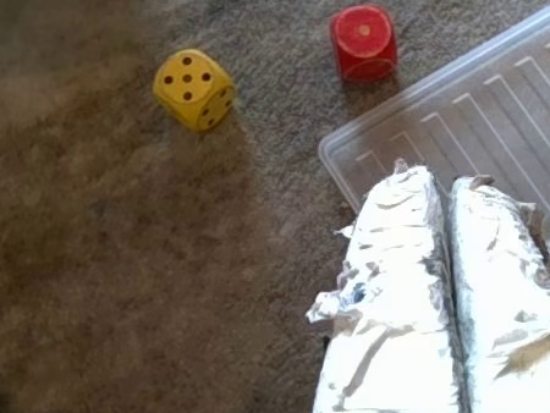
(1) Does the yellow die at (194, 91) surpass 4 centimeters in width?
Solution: yes
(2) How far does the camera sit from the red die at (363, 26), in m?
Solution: 0.654
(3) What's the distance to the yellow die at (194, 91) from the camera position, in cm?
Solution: 63.8
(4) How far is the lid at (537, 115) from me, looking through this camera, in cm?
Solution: 68.1
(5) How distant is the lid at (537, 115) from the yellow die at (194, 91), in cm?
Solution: 28.9
